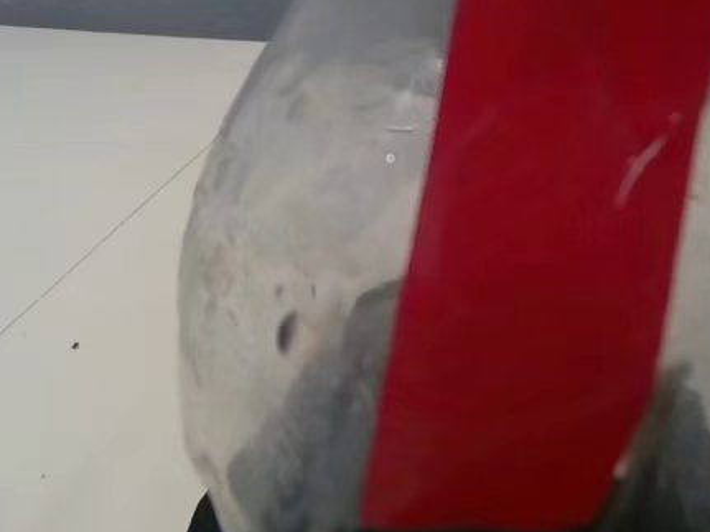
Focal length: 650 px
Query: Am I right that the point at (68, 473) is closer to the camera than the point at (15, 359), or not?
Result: Yep.
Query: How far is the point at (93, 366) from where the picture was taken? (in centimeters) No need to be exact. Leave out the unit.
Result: 25
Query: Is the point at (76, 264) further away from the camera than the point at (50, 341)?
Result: Yep.
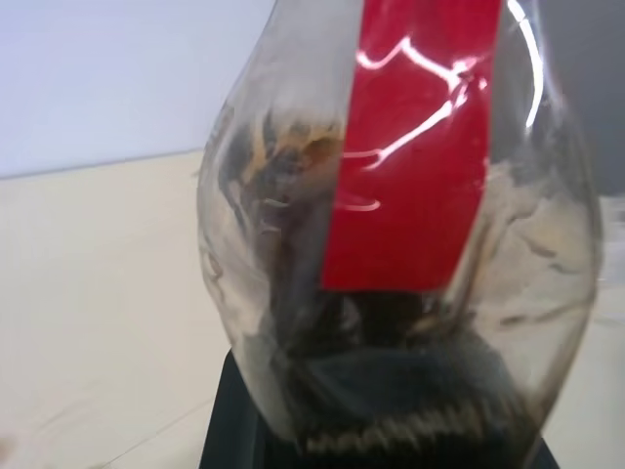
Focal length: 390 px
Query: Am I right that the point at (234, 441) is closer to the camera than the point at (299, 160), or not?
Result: Yep.
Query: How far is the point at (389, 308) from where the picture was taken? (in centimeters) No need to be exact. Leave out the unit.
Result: 10
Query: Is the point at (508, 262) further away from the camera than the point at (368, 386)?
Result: Yep.
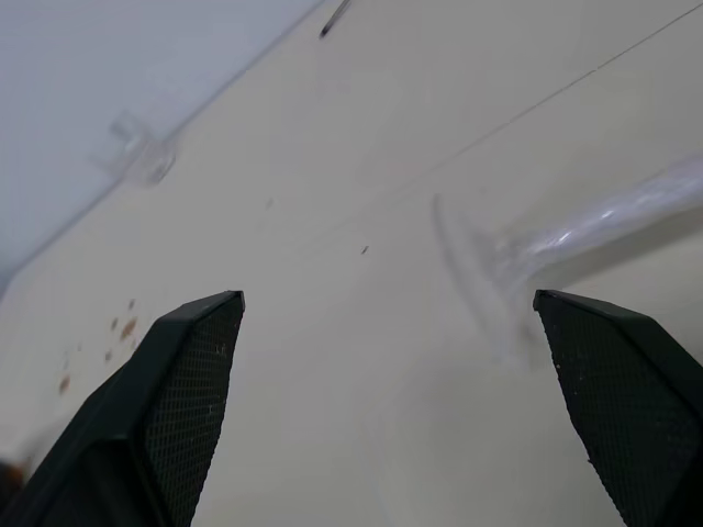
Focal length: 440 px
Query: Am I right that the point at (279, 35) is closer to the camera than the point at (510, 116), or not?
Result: Nope.
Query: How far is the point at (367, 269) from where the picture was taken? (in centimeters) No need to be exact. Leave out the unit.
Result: 24
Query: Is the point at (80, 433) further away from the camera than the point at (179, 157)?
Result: Nope.
